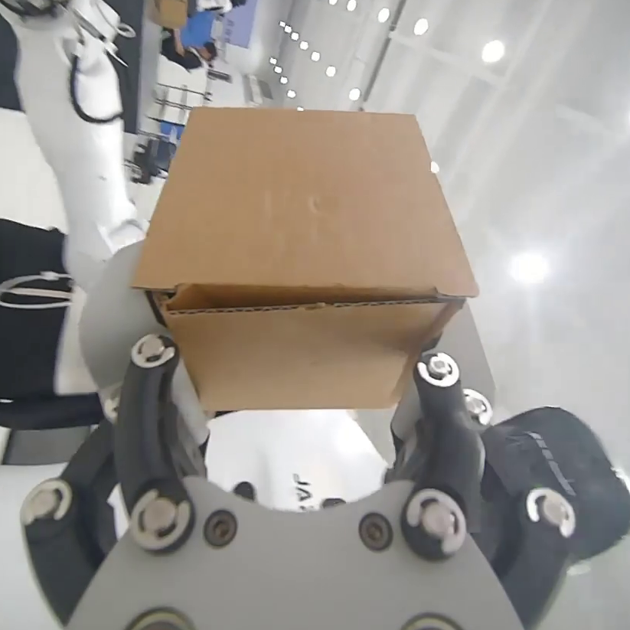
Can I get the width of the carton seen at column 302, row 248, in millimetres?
85 millimetres

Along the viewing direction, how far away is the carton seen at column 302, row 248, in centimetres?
9.5 centimetres

